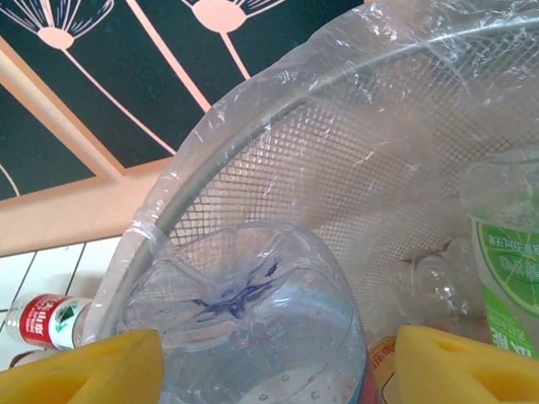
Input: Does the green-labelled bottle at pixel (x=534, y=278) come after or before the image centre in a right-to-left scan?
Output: Before.
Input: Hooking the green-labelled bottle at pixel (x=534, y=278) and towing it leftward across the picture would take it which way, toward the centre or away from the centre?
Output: Toward the centre.
